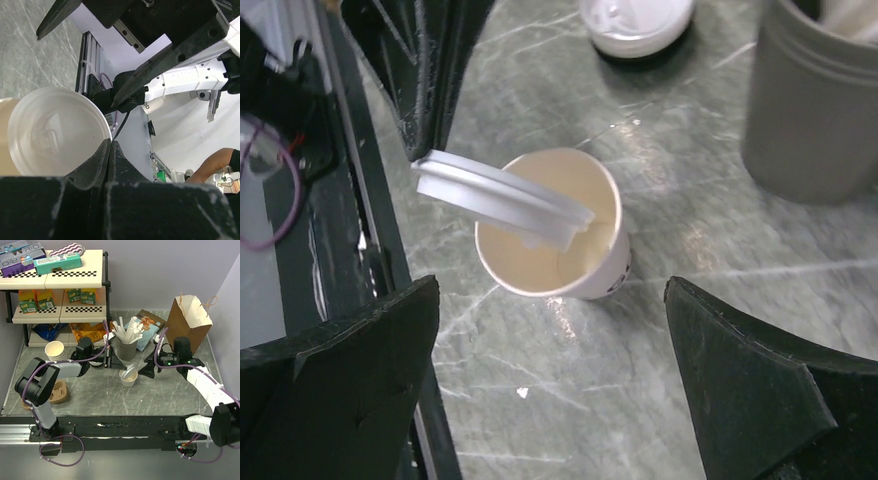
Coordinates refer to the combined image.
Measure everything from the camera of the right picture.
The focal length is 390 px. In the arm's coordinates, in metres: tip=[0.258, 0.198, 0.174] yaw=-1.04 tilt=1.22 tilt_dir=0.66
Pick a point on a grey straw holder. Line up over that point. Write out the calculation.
Grey straw holder: pixel (813, 110)
Going straight down, the gripper lands at: (632, 327)
Error right in the image ~ 0.114 m
Error up in the image ~ 0.087 m
Image right, in the arm's axes = (cos(yaw), sin(yaw)) = (cos(-1.04), sin(-1.04)) = (0.506, -0.862)
Image up, in the arm's axes = (-sin(yaw), cos(yaw)) = (0.862, 0.506)
Move = error right * image right + error up * image up = 0.114 * (0.506, -0.862) + 0.087 * (0.862, 0.506) = (0.133, -0.054) m
New position = tip + move = (0.258, 0.198) + (0.133, -0.054) = (0.391, 0.144) m
Distance to move = sqrt(0.133**2 + (-0.054)**2) = 0.144 m
Lined up to begin with (within 0.02 m)? 0.144 >= 0.02, so no
